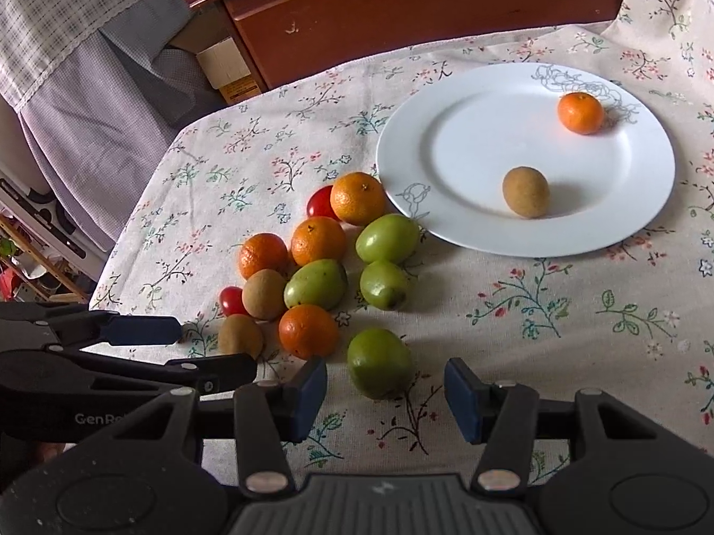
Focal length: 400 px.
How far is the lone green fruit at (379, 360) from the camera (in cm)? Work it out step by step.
True span ≈ 3.2 cm
Edges: (373, 327), (386, 398)
Span in the image = sqrt((386 - 373)^2 + (398 - 327)^2) = 72 px
Distance from the camera = focal length * true span / span in the image = 400 * 3.2 / 72 = 17.8 cm
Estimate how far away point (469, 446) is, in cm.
15.4
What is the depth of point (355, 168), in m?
0.283
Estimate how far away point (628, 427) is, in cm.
6.9
